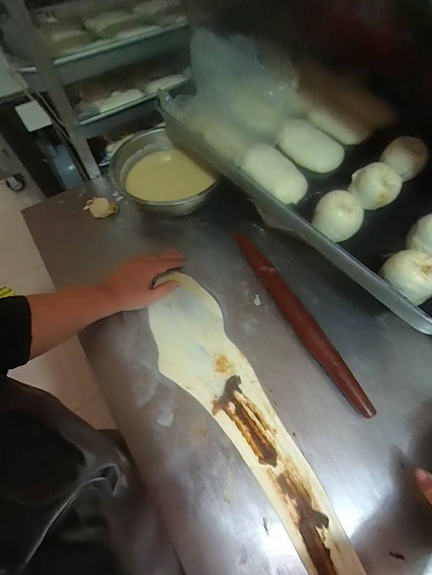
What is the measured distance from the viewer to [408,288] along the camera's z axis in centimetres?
34.1

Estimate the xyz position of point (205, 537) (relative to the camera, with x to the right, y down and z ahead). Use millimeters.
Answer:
(-13, 295, 351)

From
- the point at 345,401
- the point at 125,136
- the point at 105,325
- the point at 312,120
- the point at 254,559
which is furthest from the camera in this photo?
the point at 125,136

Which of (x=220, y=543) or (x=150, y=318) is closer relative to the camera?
(x=220, y=543)

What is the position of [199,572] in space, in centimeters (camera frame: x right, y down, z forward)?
(-1.8, 32.1, 33.7)

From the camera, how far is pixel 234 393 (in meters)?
0.43

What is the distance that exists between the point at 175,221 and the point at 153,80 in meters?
0.38

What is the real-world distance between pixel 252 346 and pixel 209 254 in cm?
19.7

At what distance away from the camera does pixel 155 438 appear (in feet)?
1.32

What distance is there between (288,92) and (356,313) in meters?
0.40

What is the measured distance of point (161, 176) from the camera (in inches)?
27.25

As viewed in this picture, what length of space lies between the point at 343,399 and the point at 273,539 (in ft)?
0.62

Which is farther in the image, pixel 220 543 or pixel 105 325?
pixel 105 325

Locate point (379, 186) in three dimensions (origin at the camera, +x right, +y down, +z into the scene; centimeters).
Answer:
(23.0, -14.3, 42.1)

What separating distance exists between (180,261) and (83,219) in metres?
0.27

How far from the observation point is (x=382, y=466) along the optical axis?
38.1 cm

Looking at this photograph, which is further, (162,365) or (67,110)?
(67,110)

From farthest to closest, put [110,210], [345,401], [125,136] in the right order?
[125,136] > [110,210] > [345,401]

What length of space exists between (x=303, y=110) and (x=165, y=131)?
28.1cm

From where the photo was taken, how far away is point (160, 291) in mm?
508

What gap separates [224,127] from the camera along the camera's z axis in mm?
529

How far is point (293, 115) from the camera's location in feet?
1.75

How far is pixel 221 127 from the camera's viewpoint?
0.53 metres
